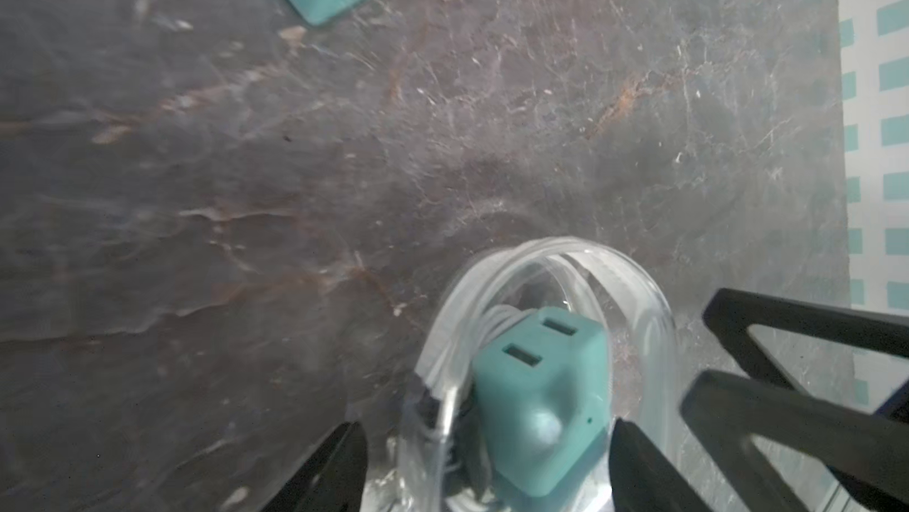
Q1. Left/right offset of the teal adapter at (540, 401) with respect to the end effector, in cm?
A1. right by 1.5 centimetres

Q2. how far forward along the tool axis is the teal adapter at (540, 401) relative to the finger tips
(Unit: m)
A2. approx. 0.007 metres

